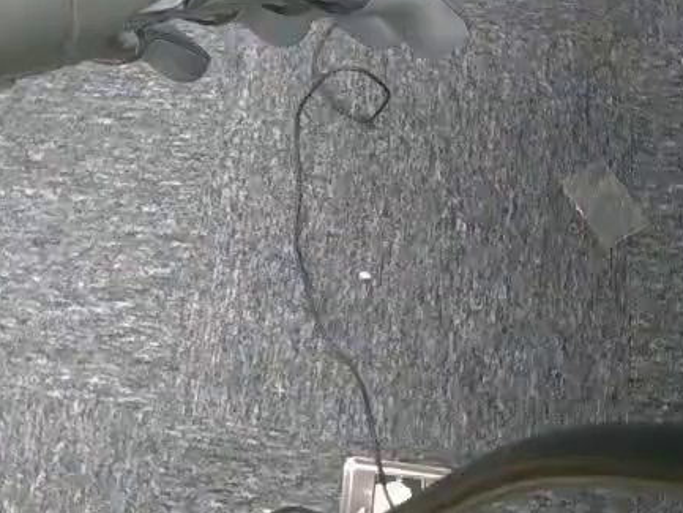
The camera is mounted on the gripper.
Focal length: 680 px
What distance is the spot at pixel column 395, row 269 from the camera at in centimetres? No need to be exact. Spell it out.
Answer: Seventy-four centimetres.
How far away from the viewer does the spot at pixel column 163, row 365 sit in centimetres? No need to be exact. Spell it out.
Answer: Seventy-two centimetres.
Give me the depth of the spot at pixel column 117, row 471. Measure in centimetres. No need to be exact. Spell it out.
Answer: Sixty-nine centimetres.
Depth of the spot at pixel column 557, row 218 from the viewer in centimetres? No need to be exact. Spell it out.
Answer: Seventy-four centimetres.
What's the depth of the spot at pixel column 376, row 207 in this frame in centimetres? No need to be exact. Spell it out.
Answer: Seventy-five centimetres.
